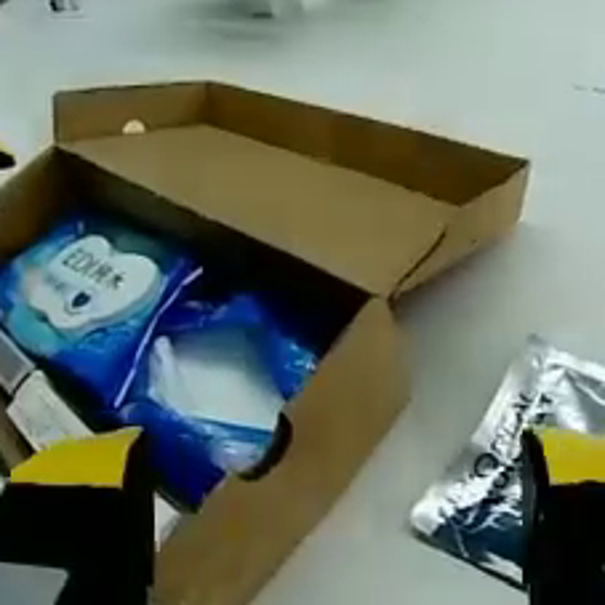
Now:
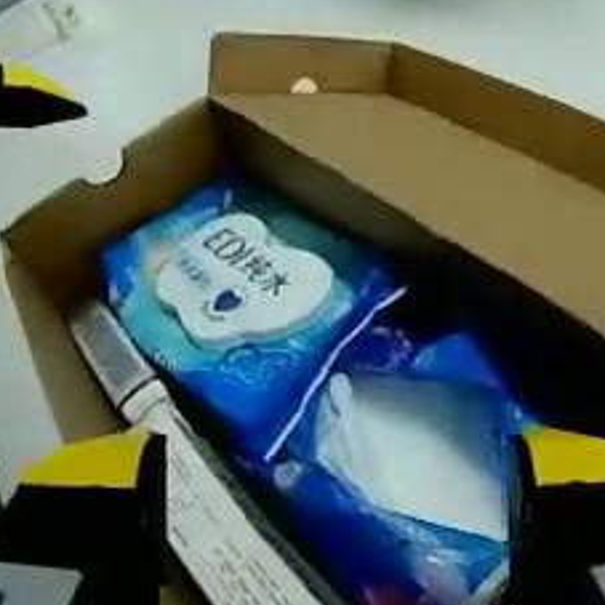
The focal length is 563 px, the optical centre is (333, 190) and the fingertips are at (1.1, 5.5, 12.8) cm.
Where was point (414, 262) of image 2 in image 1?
[208, 248]
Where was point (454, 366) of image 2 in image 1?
[237, 315]
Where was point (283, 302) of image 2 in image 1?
[121, 293]
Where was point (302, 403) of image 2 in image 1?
[135, 360]
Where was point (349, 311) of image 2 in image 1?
[164, 290]
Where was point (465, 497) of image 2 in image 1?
[250, 403]
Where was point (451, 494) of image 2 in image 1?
[240, 403]
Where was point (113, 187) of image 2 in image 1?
out of view
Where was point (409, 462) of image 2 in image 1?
[210, 386]
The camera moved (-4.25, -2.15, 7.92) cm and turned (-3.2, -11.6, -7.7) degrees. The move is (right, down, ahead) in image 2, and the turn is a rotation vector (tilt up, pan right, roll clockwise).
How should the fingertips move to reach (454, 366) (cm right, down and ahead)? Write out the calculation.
Same point in image 1: (237, 315)
Lens distortion: too large to triangulate
Depth by eye ≈ 19.3 cm
Right of the camera ≈ 4.4 cm
Down from the camera ≈ 6.4 cm
Offset = (right, down, depth) − fingertips = (4.4, 6.4, 19.3) − (1.1, 5.5, 12.8) = (3.3, 0.9, 6.5) cm
Is that point where the fingertips would close? no
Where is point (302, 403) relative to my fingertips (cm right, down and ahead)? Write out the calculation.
Same point in image 1: (135, 360)
Lens distortion: large, but it mostly cancels out here
With the camera's turn undone = (135, 360) rotated by (3.2, 11.6, 7.7) degrees = (240, 300)
Parallax in y = 300 − 403 = -103 px
Pixels from centre = 300 − 190 = 110 px
Depth = (focal length × move down − pixels from centre × move ahead) ÷ parallax = (563 × (-2.15) − 110 × 7.92) ÷ (-103) = (-1210.45 − 871.2) ÷ (-103) = -2081.65 ÷ (-103) = 20.2 cm
Right of the camera ≈ -1.2 cm
Down from the camera ≈ 8.1 cm
Offset = (right, down, depth) − fingertips = (-1.2, 8.1, 20.2) − (1.1, 5.5, 12.8) = (-2.3, 2.6, 7.4) cm
Is that point where the fingertips would close? no
